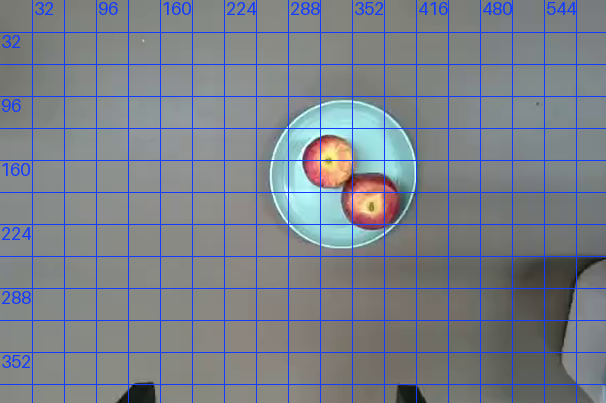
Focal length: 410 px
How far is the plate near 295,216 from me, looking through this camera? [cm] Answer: 58.3
